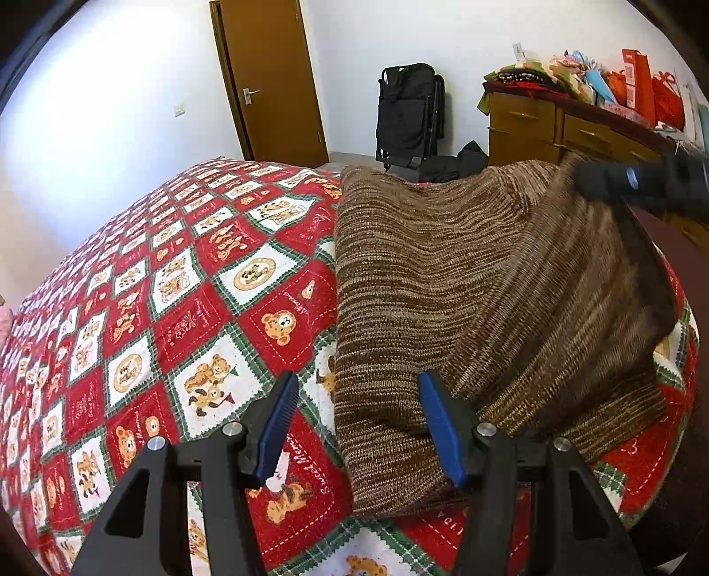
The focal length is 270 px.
Does the wooden dresser located at (554,129) lie beyond 300 mm of the camera?
A) No
B) Yes
B) Yes
Estimate the distance that separates the brown striped knit garment located at (421,288) and the wooden door located at (266,80).
A) 1307 mm
B) 2624 mm
C) 651 mm
B) 2624 mm
Of the brown striped knit garment located at (421,288) and the folded black chair located at (410,115), is the latter farther from the camera?
A) No
B) Yes
B) Yes
